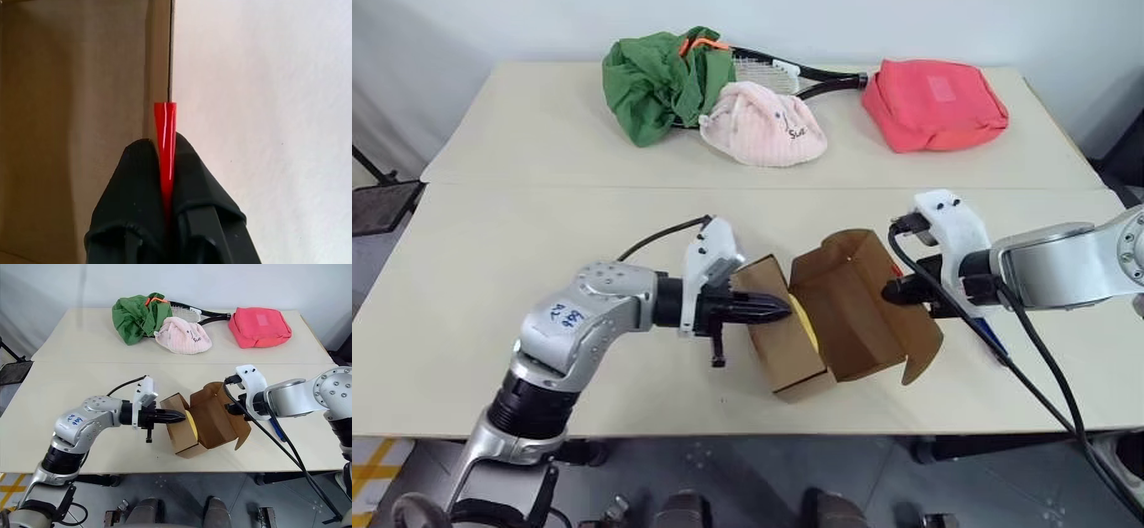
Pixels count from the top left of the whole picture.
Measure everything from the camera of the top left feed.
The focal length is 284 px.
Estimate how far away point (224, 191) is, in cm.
6.5
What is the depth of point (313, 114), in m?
0.184
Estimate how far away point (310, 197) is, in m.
0.185
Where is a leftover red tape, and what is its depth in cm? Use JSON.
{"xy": [166, 128], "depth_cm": 6.5}
